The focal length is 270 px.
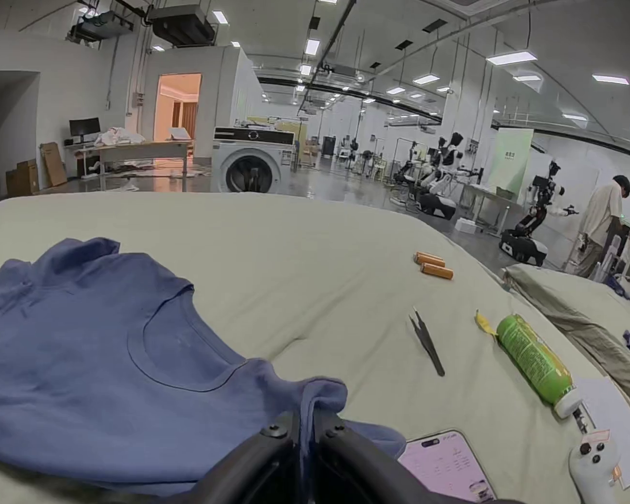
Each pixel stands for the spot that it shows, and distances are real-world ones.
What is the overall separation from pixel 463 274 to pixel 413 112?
8181mm

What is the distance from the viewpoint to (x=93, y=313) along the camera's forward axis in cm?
26.3

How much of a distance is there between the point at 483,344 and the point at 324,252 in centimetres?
34.1

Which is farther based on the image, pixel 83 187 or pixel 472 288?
pixel 83 187

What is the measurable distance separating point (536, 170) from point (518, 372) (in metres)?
5.25

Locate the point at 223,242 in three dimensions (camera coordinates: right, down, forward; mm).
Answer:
(-183, -22, 534)

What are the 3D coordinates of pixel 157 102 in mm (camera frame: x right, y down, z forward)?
(-3846, -3863, 5535)

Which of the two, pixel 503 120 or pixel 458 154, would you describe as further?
pixel 503 120

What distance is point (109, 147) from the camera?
64.27 inches

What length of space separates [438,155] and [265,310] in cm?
592.7

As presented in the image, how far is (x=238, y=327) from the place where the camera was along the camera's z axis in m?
0.31

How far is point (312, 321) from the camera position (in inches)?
13.28

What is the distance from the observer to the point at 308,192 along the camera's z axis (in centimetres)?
452.4

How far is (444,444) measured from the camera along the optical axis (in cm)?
17.8

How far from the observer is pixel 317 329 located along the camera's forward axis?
32.6 cm

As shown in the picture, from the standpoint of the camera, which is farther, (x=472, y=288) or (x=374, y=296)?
(x=472, y=288)

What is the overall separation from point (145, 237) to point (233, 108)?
6808 millimetres

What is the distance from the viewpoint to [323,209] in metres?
0.93

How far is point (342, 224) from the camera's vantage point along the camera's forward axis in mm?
782

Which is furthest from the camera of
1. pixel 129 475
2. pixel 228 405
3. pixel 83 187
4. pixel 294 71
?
pixel 294 71

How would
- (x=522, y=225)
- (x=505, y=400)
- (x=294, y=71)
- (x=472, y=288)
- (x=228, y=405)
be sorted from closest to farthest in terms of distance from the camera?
(x=228, y=405) → (x=505, y=400) → (x=472, y=288) → (x=522, y=225) → (x=294, y=71)

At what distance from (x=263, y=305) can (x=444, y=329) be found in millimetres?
263

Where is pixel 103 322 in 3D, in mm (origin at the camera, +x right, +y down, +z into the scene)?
(-252, 74, 254)
